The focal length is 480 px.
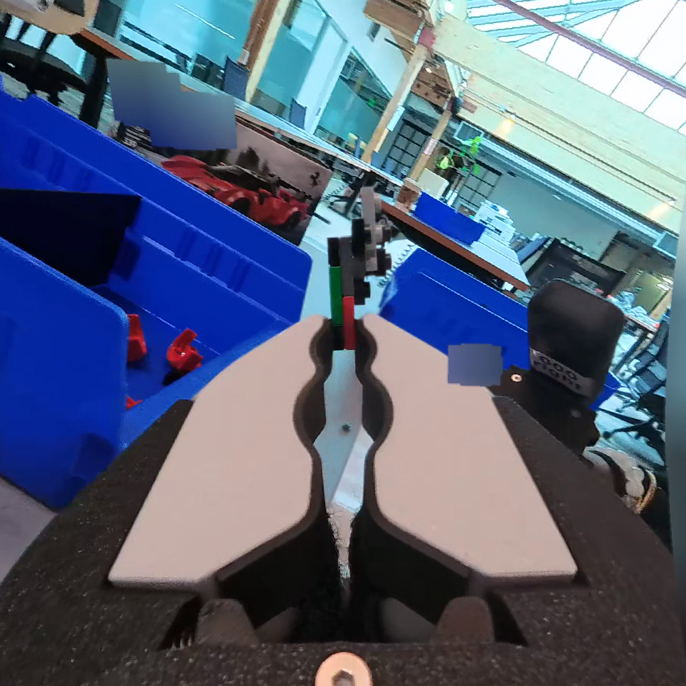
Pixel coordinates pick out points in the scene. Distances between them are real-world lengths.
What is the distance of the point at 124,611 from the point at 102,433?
12.4cm

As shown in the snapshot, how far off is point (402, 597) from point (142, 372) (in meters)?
0.267

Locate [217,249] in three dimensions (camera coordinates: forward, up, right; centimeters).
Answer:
(35.2, 6.8, -9.2)

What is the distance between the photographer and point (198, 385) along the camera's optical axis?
228 millimetres

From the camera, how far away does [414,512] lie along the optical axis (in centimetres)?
7.2

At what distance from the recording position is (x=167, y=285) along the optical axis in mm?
364

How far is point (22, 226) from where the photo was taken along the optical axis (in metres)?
0.270

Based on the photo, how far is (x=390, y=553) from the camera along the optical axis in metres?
0.070

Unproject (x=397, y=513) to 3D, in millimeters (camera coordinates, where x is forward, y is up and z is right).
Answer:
(71, -26, 8)

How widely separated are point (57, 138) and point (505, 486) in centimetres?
41.0

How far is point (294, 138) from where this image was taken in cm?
357.6

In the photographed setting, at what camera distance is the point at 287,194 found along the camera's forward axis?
2.171 feet

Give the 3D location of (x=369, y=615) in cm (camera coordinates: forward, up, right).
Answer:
(19.9, -11.6, 1.1)

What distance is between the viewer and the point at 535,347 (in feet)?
0.903

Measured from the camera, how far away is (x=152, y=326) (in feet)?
1.163
